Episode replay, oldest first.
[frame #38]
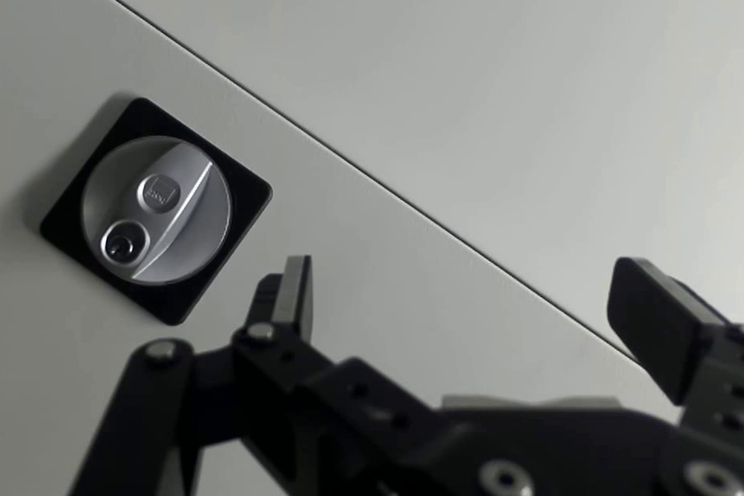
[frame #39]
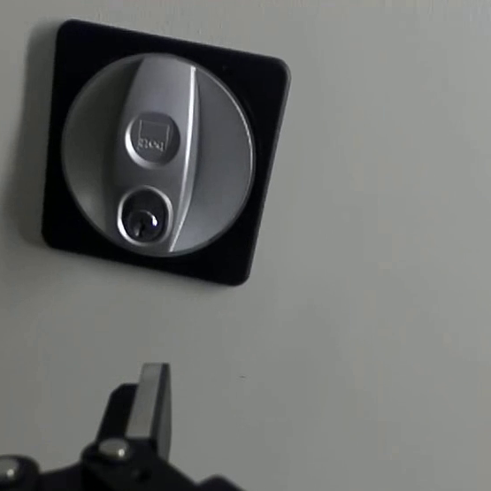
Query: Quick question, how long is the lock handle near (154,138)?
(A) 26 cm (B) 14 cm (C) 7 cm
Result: C
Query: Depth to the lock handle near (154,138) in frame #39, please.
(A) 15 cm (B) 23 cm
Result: B
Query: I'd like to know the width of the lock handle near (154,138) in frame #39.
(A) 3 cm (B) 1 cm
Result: A
